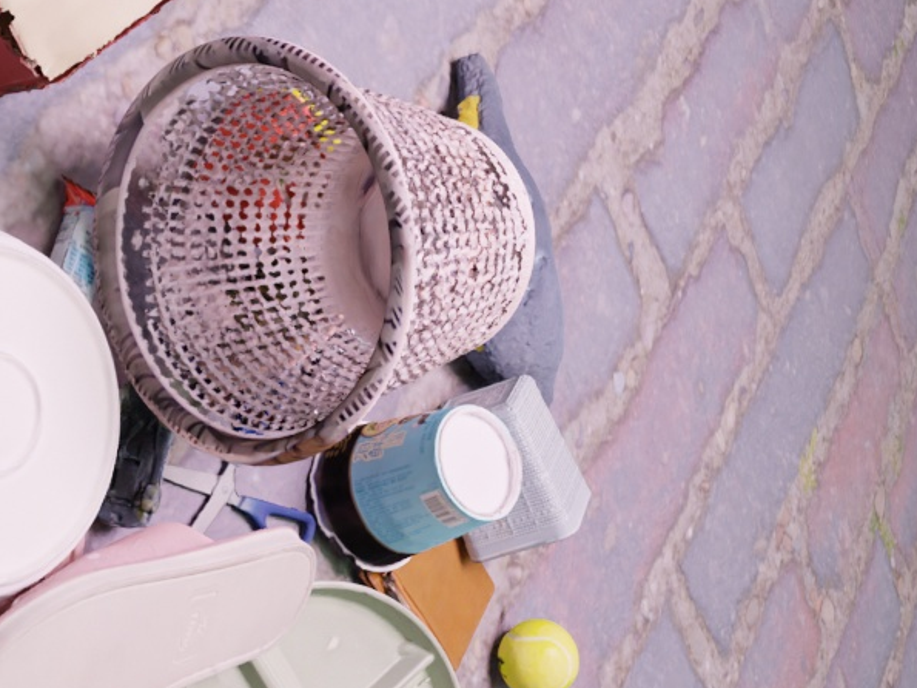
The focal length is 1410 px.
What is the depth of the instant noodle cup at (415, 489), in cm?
98.0
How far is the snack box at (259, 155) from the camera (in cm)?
93.3
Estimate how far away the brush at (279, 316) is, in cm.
94.0
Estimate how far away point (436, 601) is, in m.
1.062
